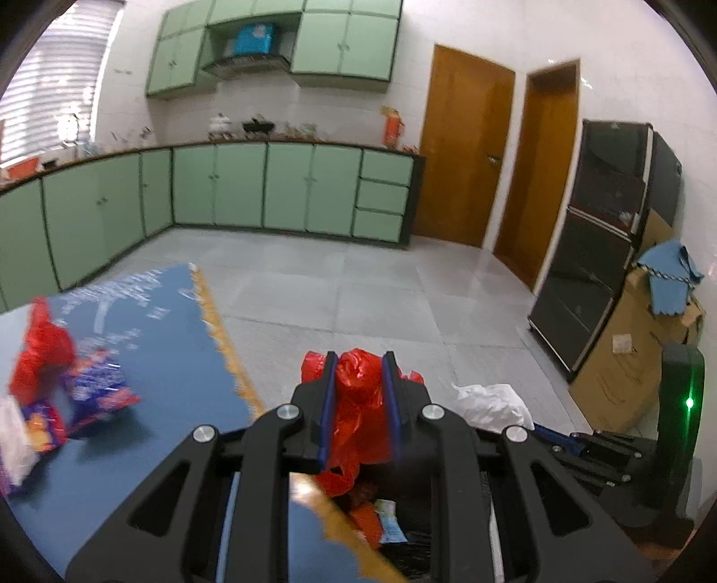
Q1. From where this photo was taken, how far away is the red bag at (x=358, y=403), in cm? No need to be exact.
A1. 11

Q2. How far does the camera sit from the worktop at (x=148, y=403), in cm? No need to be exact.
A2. 17

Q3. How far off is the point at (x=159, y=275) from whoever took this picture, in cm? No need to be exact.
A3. 36

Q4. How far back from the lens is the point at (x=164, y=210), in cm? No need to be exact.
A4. 187

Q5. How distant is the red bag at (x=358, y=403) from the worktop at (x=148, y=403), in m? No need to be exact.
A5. 0.20

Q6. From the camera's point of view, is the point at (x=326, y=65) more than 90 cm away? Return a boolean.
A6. True

